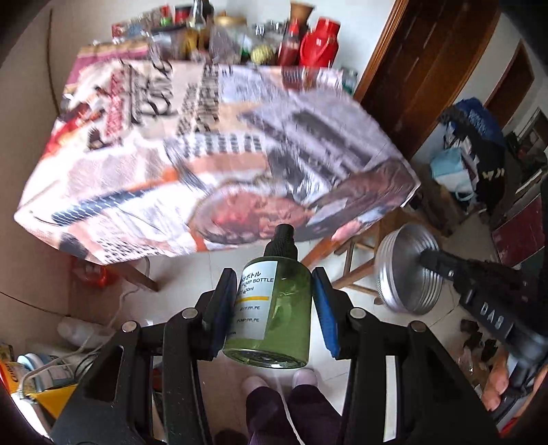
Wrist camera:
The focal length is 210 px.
What's the range from the camera to the green pump bottle at x=274, y=308 (centimetres)? 8.8 cm
What is the distance between the camera and the lid at x=400, y=274 (centimetres)? 13.5 cm
Point x=253, y=309: less than 4 cm from camera? Yes or no? no
Please give distance of the lid at x=400, y=274 from the green pump bottle at x=274, y=308. Report lengths in centimetres. 10.6 cm
depth from camera for point x=335, y=62
Report lengths in centimetres. 75.2 cm
Tell me the distance from the camera to point x=418, y=85. Report lengths in centimetres. 110.7 cm
